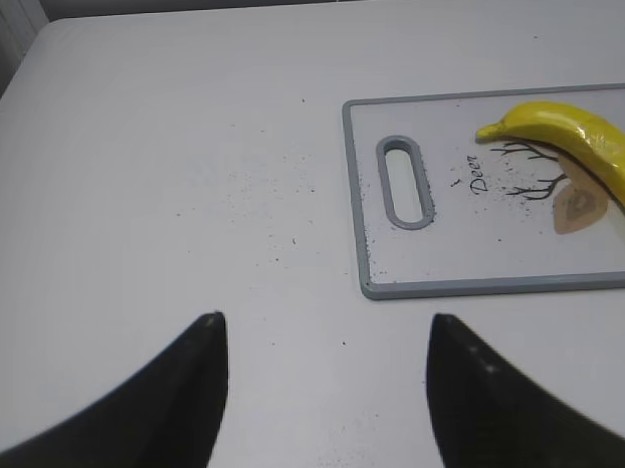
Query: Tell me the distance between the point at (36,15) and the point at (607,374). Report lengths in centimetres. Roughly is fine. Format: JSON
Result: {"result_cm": 74}
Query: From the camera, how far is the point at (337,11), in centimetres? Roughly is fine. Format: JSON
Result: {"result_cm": 61}
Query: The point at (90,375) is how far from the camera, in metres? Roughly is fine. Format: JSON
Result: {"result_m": 0.35}
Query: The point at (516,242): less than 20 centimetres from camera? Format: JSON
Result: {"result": false}
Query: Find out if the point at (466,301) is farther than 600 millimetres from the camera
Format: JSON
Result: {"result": false}
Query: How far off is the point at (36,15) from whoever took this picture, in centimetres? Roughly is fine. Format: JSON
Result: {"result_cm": 64}
